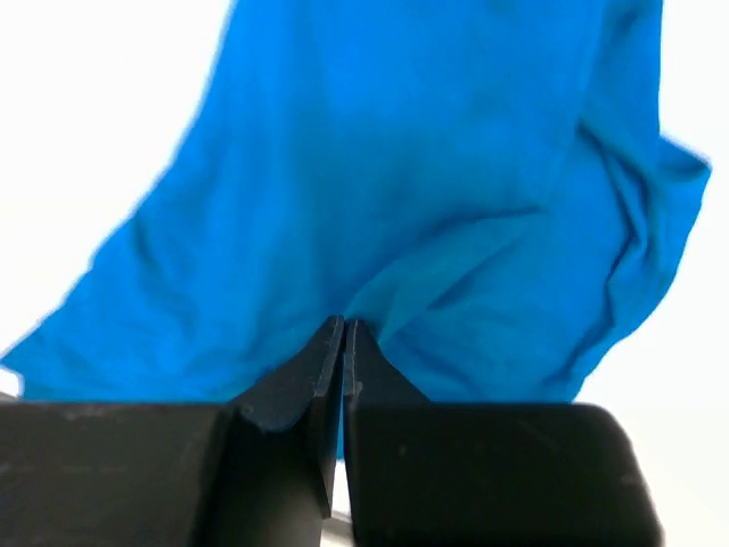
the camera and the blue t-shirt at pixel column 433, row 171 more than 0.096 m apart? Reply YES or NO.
YES.
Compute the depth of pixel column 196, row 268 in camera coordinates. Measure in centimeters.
27.1 cm.
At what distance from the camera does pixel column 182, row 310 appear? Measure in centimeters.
28.4 cm.
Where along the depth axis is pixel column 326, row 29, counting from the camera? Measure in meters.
0.207 m.
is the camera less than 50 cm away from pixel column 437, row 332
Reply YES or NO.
YES.
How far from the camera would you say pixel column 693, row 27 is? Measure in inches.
7.4 in.
